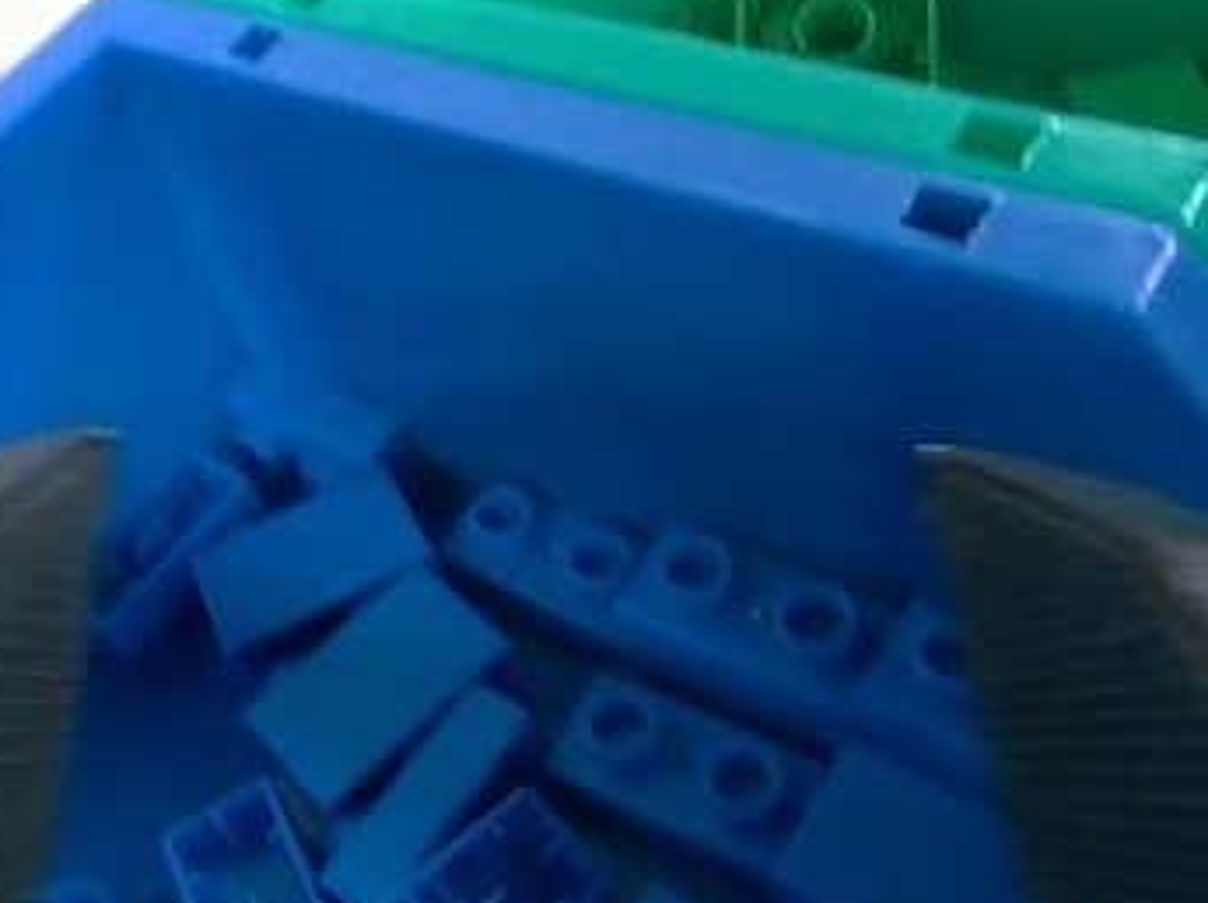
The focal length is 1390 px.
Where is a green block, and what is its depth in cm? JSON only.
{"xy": [831, 1], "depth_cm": 25.4}
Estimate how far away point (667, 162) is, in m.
0.149
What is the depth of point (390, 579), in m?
0.213
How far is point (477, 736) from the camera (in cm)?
19.2
